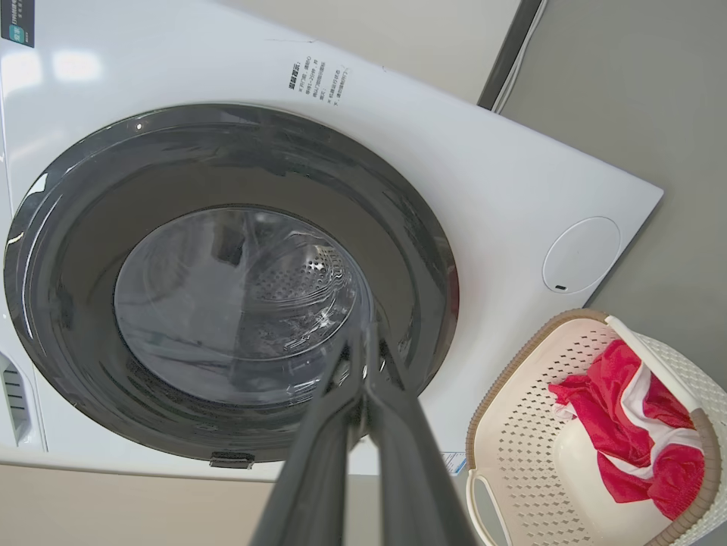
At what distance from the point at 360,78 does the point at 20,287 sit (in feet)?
1.321

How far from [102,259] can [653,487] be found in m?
0.592

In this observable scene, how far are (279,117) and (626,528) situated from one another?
1.962ft

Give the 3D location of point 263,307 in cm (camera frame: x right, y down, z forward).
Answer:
(-13.7, 4.7, 50.6)

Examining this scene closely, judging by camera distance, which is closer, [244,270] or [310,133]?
[310,133]

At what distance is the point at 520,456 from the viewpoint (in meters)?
0.537

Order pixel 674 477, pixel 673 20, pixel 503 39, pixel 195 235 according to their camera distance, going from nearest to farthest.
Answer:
pixel 674 477 < pixel 195 235 < pixel 673 20 < pixel 503 39

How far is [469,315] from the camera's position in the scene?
51.3 cm

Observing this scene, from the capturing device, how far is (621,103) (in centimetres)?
60.4

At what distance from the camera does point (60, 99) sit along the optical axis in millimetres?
336

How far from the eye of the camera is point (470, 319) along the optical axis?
517 millimetres

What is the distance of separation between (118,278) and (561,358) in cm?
53.4

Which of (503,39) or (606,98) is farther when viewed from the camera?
(503,39)

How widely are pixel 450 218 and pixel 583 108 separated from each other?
0.450 meters

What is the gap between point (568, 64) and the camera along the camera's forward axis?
75.5 centimetres

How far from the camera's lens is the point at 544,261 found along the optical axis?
0.489 meters

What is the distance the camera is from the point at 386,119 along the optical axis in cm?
37.8

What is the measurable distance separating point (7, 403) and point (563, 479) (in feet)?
2.739

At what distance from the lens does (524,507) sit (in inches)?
19.02

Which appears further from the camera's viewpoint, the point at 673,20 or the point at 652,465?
the point at 673,20

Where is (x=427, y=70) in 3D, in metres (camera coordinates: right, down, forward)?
(0.140, -0.444, 0.852)

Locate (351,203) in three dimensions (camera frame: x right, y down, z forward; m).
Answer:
(-0.012, -0.069, 0.384)

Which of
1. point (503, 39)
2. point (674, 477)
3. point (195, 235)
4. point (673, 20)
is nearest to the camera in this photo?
point (674, 477)
